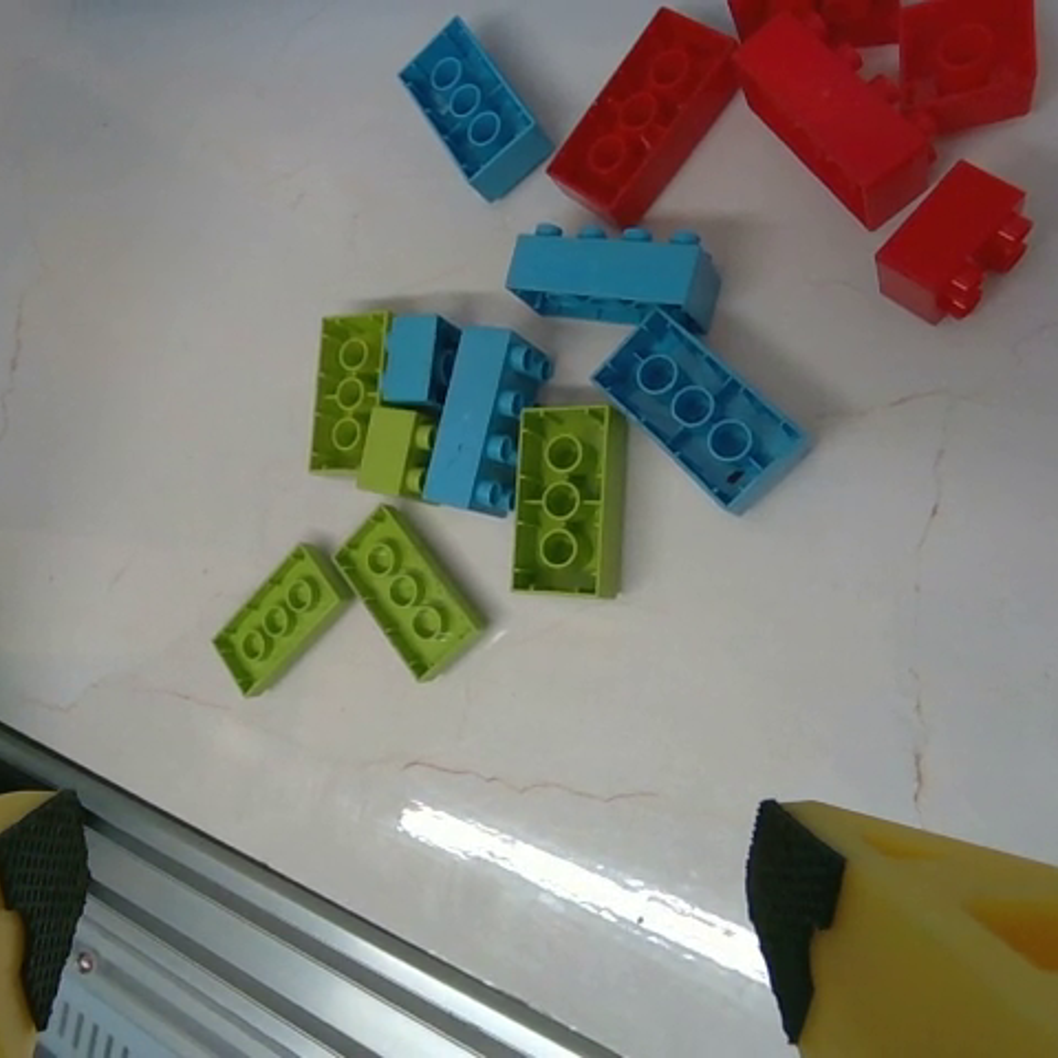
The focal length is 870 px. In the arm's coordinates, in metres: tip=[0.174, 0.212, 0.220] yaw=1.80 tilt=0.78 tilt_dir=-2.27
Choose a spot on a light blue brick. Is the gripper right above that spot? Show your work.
Light blue brick: pixel (501, 373)
Going straight down, the gripper lands at: (754, 714)
Offset right in the picture ≈ -0.071 m
Offset up in the picture ≈ 0.112 m
Picture right, in the arm's axes = (cos(yaw), sin(yaw)) = (cos(1.80), sin(1.80)) = (-0.227, 0.974)
Picture up, in the arm's axes = (-sin(yaw), cos(yaw)) = (-0.974, -0.227)
Move = offset right × picture right + offset up × picture up = -0.071 × (-0.227, 0.974) + 0.112 × (-0.974, -0.227) = (-0.093, -0.095) m
Goal = tip + move = (0.174, 0.212) + (-0.093, -0.095) = (0.081, 0.117) m
Distance to move = √((-0.093)² + (-0.095)²) = 0.133 m
Lined up (within 0.02 m)? 0.133 ≥ 0.02, so no
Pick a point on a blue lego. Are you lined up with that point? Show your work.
Blue lego: pixel (494, 142)
Going straight down, the gripper lands at: (754, 714)
Offset right in the picture ≈ -0.078 m
Offset up in the picture ≈ 0.204 m
Picture right, in the arm's axes = (cos(yaw), sin(yaw)) = (cos(1.80), sin(1.80)) = (-0.227, 0.974)
Picture up, in the arm's axes = (-sin(yaw), cos(yaw)) = (-0.974, -0.227)
Move = offset right × picture right + offset up × picture up = -0.078 × (-0.227, 0.974) + 0.204 × (-0.974, -0.227) = (-0.181, -0.122) m
Goal = tip + move = (0.174, 0.212) + (-0.181, -0.122) = (-0.007, 0.090) m
Distance to move = √((-0.181)² + (-0.122)²) = 0.218 m
Lined up (within 0.02 m)? 0.218 ≥ 0.02, so no
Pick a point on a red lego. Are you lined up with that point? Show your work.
Red lego: pixel (671, 87)
Going straight down, the gripper lands at: (754, 714)
Offset right in the picture ≈ -0.013 m
Offset up in the picture ≈ 0.203 m
Picture right, in the arm's axes = (cos(yaw), sin(yaw)) = (cos(1.80), sin(1.80)) = (-0.227, 0.974)
Picture up, in the arm's axes = (-sin(yaw), cos(yaw)) = (-0.974, -0.227)
Move = offset right × picture right + offset up × picture up = -0.013 × (-0.227, 0.974) + 0.203 × (-0.974, -0.227) = (-0.195, -0.059) m
Goal = tip + move = (0.174, 0.212) + (-0.195, -0.059) = (-0.021, 0.153) m
Distance to move = √((-0.195)² + (-0.059)²) = 0.204 m
Lined up (within 0.02 m)? 0.204 ≥ 0.02, so no
